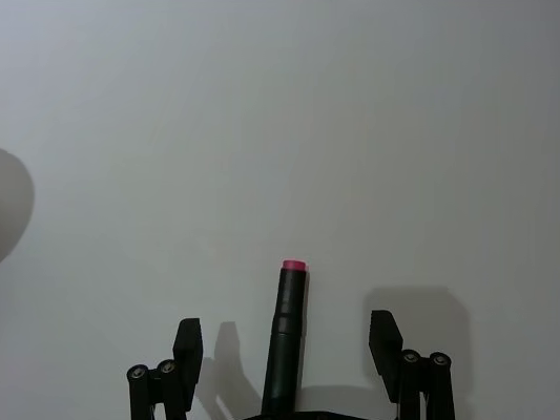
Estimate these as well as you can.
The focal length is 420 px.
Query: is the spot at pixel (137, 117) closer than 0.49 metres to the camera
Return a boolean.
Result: True
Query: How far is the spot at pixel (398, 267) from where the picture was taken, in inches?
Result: 9.0 inches.
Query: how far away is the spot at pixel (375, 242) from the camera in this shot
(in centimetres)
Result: 23.4 centimetres.
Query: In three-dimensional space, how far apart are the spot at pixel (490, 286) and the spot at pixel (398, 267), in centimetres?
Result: 5.0 centimetres.
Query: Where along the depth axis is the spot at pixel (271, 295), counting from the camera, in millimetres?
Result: 225 millimetres.
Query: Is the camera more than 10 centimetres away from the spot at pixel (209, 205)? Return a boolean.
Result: True
